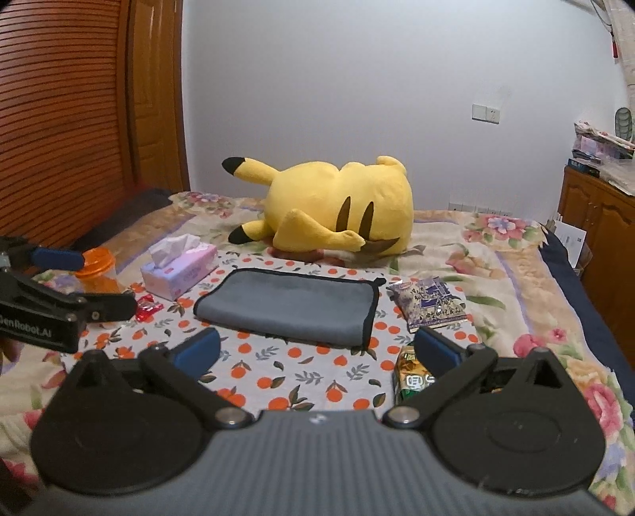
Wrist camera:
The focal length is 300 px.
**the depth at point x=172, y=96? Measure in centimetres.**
About 162 centimetres from the camera.

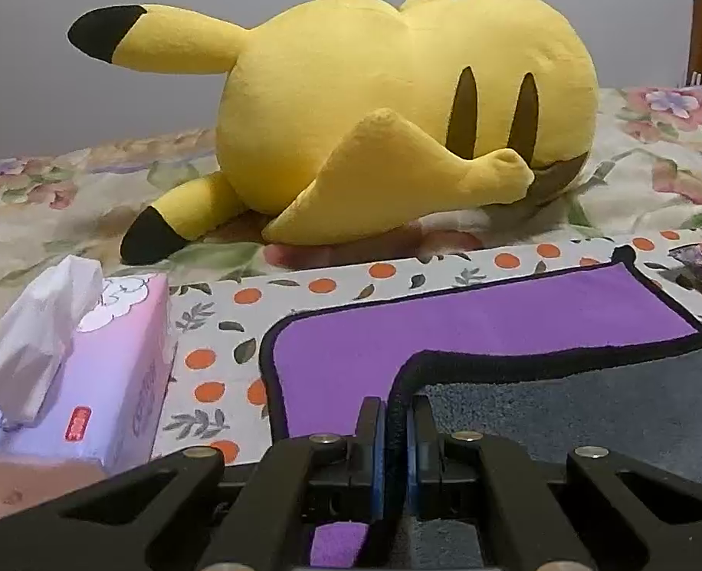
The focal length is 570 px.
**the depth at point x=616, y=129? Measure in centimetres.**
About 78 centimetres from the camera.

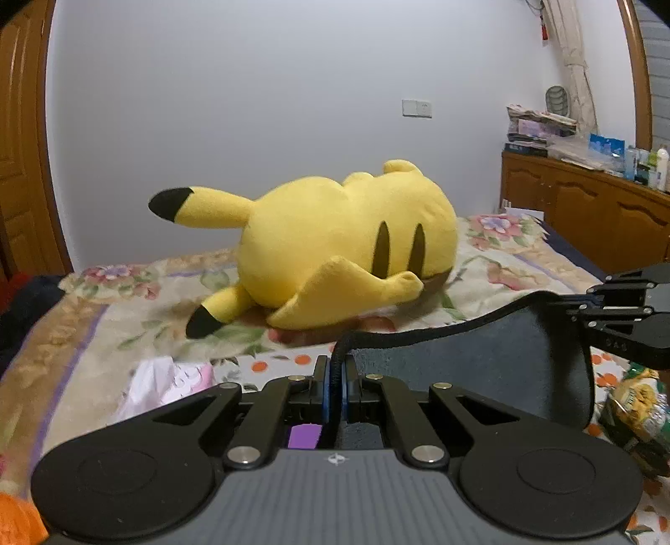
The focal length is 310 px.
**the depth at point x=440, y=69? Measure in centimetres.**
About 130 centimetres from the camera.

